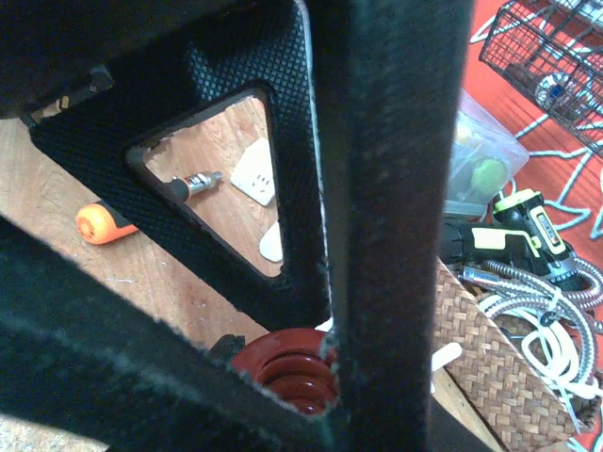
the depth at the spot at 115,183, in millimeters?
79 millimeters or so.
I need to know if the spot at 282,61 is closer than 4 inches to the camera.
Yes.
